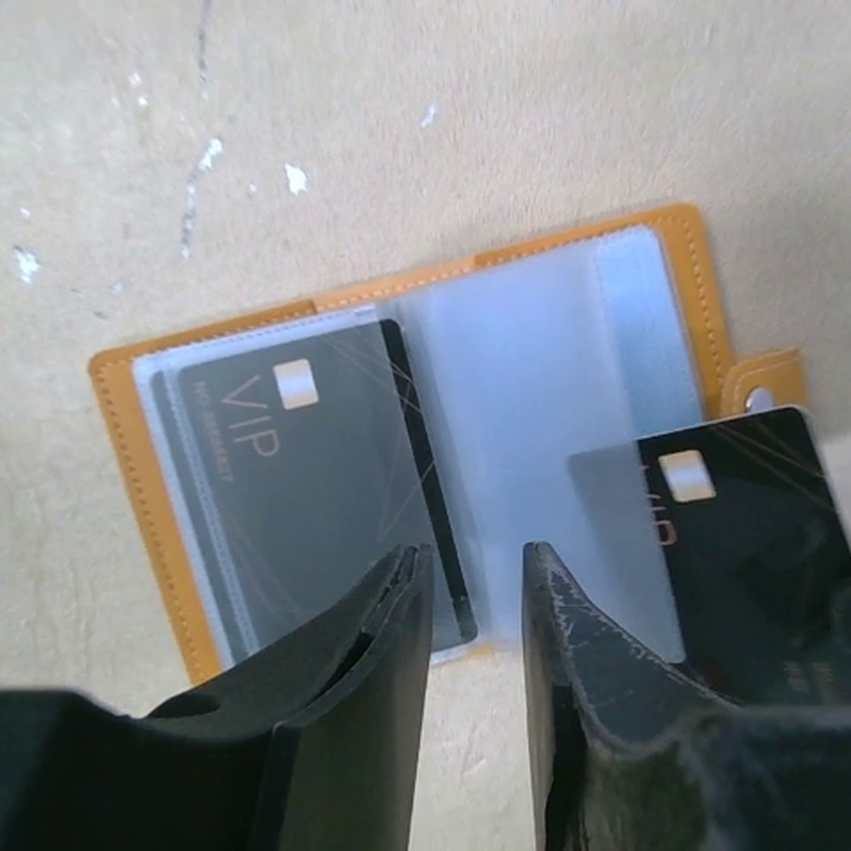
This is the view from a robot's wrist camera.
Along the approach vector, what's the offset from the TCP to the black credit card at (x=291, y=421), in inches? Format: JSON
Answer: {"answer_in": 1.7}
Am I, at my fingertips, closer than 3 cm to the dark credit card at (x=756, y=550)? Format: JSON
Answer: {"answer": false}
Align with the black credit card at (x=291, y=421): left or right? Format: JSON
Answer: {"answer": "left"}
